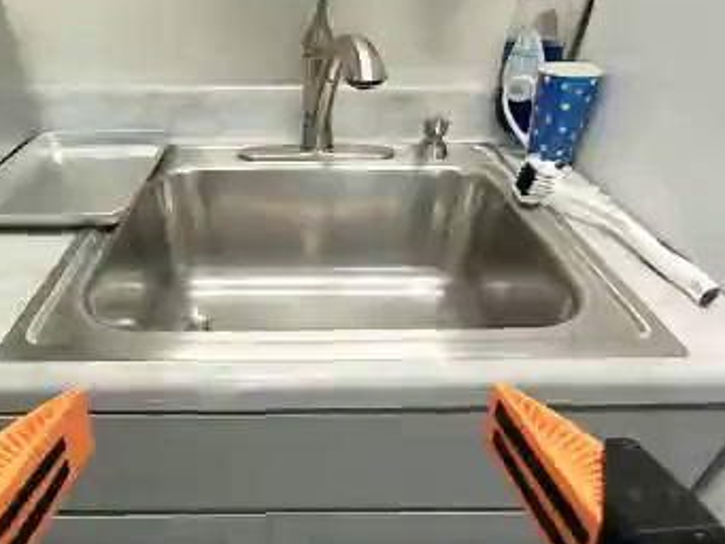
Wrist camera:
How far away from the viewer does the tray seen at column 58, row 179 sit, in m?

~0.661 m

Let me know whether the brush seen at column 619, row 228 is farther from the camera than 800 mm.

no

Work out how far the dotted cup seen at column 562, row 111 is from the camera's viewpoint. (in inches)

~29.1 in

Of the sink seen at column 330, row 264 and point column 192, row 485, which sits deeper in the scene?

the sink seen at column 330, row 264

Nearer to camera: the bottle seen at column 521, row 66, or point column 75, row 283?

point column 75, row 283

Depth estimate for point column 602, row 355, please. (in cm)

~45.6 cm

